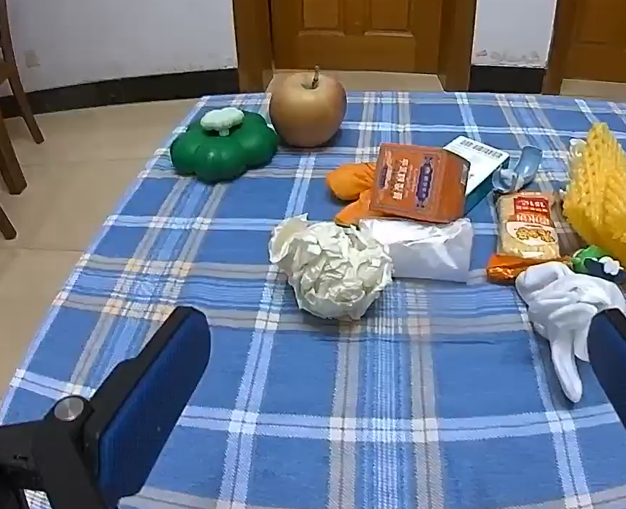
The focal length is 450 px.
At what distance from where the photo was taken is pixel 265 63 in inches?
73.70

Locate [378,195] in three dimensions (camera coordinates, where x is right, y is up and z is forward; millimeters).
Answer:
(41, 37, 280)

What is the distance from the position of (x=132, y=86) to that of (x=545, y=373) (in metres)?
2.094

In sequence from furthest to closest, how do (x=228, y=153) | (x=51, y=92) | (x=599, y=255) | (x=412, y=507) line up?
1. (x=51, y=92)
2. (x=228, y=153)
3. (x=599, y=255)
4. (x=412, y=507)

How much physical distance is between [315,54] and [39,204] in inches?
54.52

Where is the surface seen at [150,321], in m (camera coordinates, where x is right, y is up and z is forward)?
(-0.101, -0.043, 0.264)

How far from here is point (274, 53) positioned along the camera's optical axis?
6.557 feet

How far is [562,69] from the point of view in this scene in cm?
164.8

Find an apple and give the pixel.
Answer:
(307,109)

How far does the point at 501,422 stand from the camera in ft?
0.639

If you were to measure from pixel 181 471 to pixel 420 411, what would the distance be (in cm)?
11.9

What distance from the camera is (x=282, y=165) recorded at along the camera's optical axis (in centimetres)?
38.2

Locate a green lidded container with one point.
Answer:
[223,146]

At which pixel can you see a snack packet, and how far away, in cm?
[527,228], 26.2 cm

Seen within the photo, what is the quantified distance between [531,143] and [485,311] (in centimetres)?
22.1

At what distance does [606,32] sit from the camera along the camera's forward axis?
5.450 feet

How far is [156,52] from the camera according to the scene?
1.757 meters

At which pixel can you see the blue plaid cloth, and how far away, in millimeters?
(408,430), 200 millimeters

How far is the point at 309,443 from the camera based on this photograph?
0.658ft

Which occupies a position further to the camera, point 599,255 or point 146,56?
point 146,56

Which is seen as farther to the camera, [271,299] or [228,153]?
[228,153]

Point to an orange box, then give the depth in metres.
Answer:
(419, 184), 0.263 metres

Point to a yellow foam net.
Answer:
(617,210)
